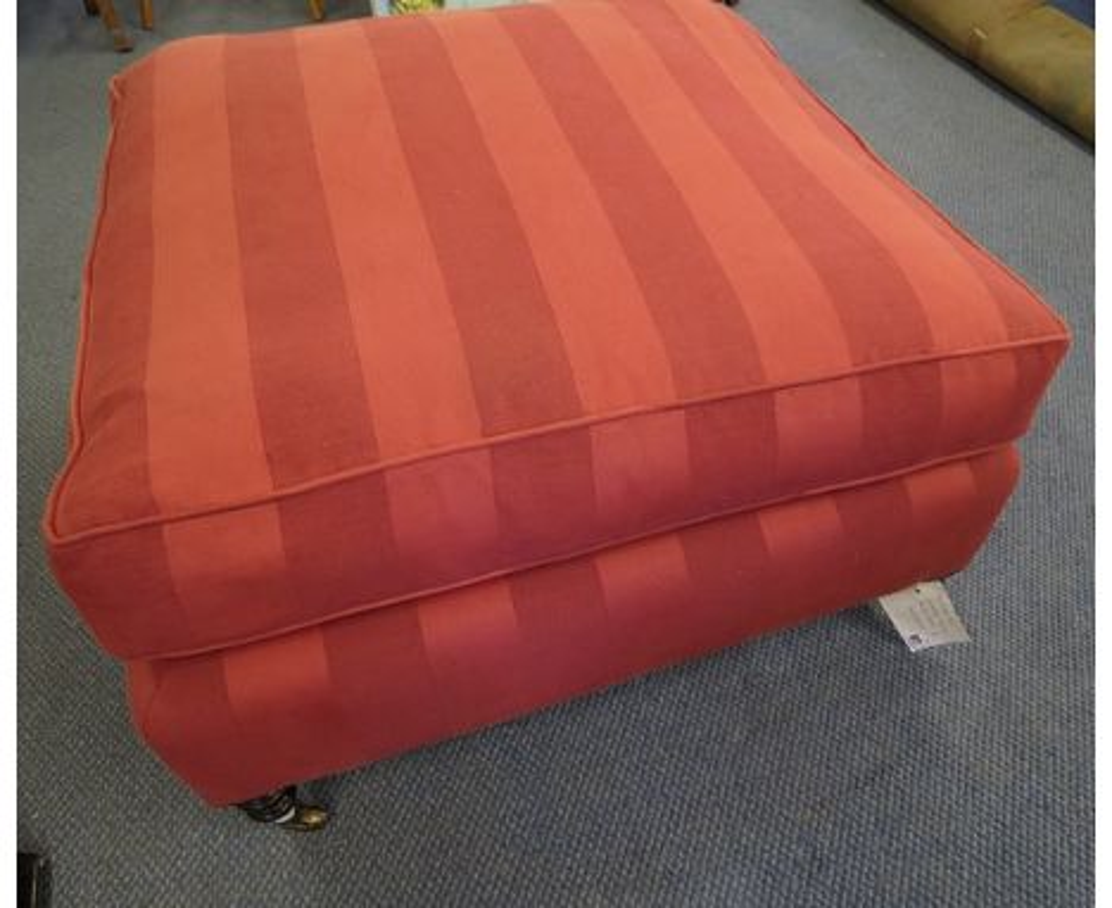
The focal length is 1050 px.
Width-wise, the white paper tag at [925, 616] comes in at 5 cm.
